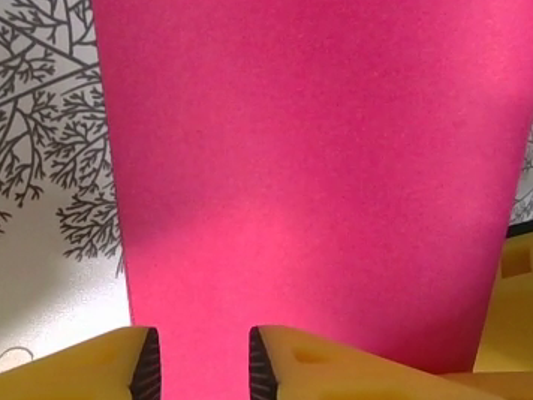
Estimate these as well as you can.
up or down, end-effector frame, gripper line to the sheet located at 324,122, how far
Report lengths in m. up: 0.028
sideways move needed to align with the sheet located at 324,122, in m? right: 0.022
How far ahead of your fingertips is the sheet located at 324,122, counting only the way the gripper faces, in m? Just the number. 0.027
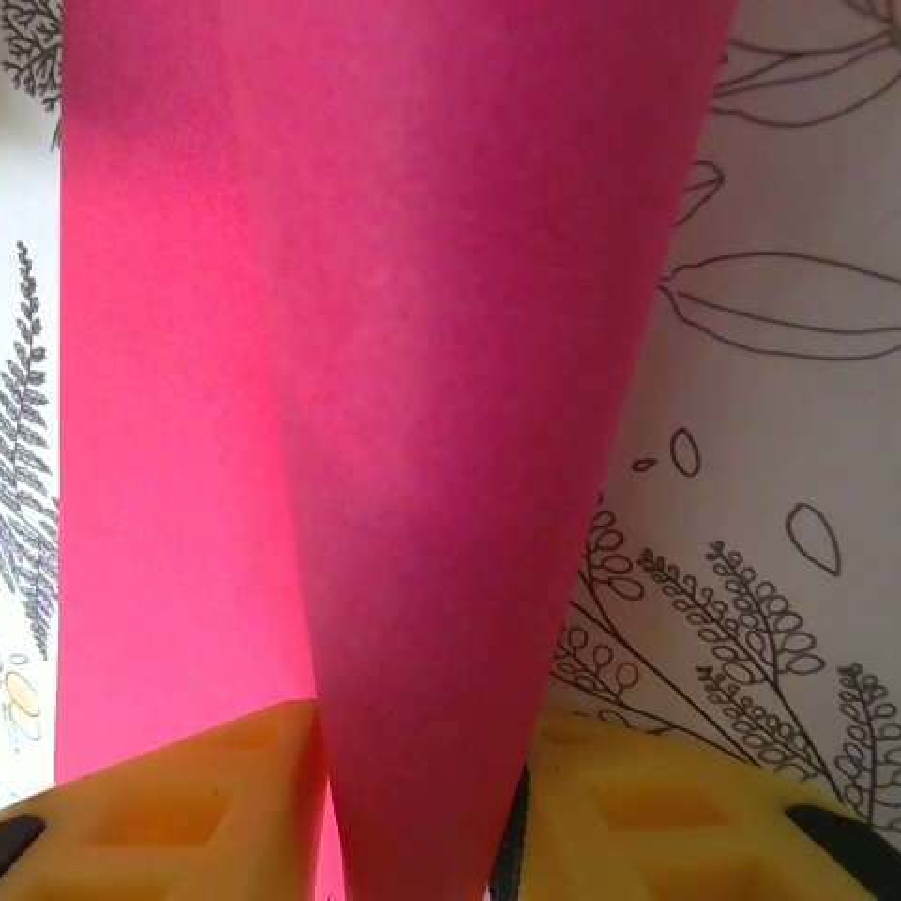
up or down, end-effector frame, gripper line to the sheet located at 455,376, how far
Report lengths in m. up: 0.054
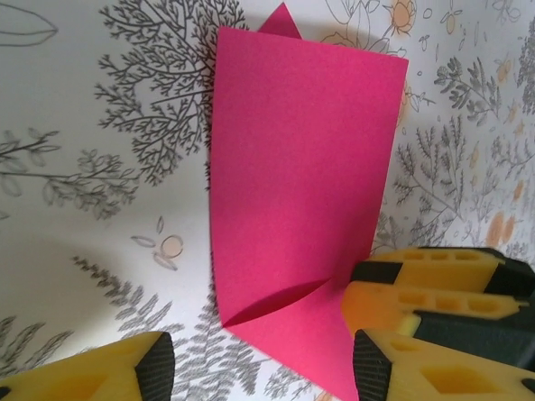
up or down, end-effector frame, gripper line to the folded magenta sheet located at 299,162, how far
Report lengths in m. up: 0.033
